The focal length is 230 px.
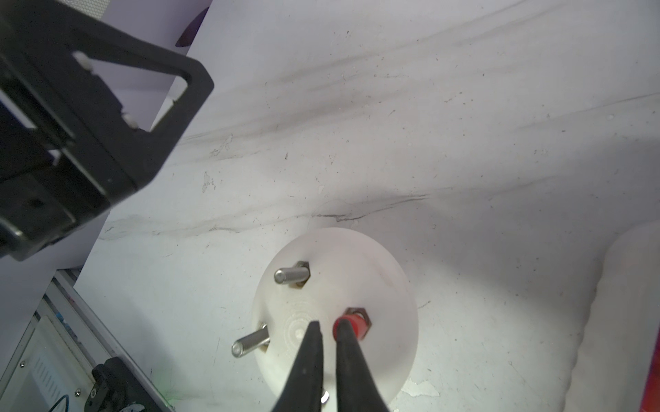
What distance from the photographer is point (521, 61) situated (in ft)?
0.75

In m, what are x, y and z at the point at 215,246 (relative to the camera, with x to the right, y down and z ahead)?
(-0.145, 0.055, 0.303)

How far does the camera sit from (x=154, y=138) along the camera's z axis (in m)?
0.09

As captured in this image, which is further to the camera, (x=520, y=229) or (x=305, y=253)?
(x=520, y=229)

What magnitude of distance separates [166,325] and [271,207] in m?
0.20

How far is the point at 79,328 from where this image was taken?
355mm

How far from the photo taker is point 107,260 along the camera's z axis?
1.209ft

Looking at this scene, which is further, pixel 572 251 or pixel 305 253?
pixel 572 251

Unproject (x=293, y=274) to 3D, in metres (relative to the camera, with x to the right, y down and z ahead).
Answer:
(-0.017, 0.036, 0.123)

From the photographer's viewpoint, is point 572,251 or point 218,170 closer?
point 572,251

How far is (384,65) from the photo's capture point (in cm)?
27.8

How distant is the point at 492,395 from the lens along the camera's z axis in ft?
0.59

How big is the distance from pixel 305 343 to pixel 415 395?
0.18 meters

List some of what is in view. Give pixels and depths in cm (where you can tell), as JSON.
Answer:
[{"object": "white dome", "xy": [356, 270], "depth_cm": 13.5}, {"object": "red screw protection sleeve", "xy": [353, 324]}]

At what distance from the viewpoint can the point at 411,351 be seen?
5.34 inches

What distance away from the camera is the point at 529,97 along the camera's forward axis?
21.8 centimetres

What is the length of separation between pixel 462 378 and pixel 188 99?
0.27m

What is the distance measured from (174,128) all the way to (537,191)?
27.0 cm
